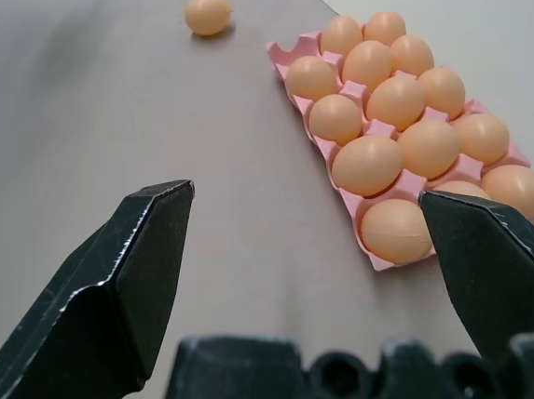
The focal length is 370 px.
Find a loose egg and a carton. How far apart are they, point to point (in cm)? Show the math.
Loose egg: at (208, 14), depth: about 35.8 cm
Carton: at (358, 202), depth: about 23.3 cm
Difference in the image plane: about 21.3 cm
Depth difference = 35.8 - 23.3 = 12.5 cm
Distance = sqrt(difference in the image plane^2 + depth difference^2) = sqrt(21.3^2 + 12.5^2) = 24.7 cm
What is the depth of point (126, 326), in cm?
6.0
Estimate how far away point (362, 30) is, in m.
0.35
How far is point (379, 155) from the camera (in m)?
0.23
